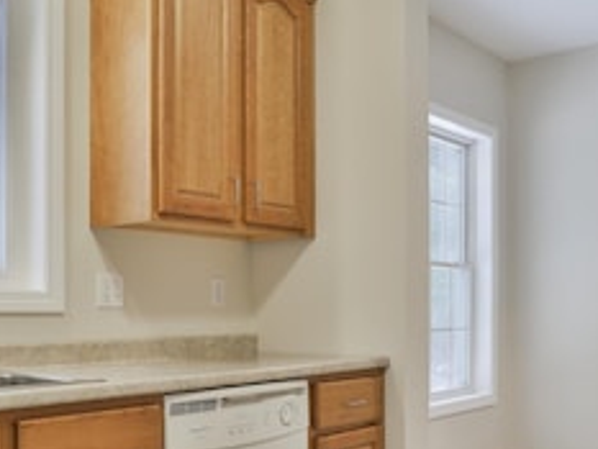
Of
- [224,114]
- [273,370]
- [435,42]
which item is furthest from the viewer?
[435,42]

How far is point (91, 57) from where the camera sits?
8.53 ft

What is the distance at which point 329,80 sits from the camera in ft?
9.99

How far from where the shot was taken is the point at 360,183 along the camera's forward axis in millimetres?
2925

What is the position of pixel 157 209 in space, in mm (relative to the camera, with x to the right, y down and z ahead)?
(-445, -42, 2410)

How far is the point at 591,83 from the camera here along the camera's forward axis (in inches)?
198

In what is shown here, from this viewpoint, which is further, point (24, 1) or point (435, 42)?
point (435, 42)

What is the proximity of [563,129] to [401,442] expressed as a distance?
299 cm

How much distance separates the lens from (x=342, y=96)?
3011 mm

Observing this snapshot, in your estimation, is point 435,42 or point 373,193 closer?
point 373,193

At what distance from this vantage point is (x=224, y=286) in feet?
9.93

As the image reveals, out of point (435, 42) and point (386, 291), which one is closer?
point (386, 291)

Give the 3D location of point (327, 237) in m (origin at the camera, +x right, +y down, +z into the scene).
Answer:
(0.09, 0.06, 2.98)

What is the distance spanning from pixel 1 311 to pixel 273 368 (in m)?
0.83

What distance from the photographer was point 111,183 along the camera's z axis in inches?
98.5

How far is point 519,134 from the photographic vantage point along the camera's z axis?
5.26 metres

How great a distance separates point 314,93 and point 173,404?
4.92ft

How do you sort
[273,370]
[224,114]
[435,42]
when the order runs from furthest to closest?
[435,42], [224,114], [273,370]

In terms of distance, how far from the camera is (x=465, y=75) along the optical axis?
192 inches

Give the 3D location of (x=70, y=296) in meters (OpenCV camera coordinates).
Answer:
(-0.74, 0.23, 2.44)

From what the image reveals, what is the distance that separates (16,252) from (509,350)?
142 inches

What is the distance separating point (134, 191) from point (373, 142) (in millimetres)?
929

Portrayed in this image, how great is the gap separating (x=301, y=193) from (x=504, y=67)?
2812 millimetres
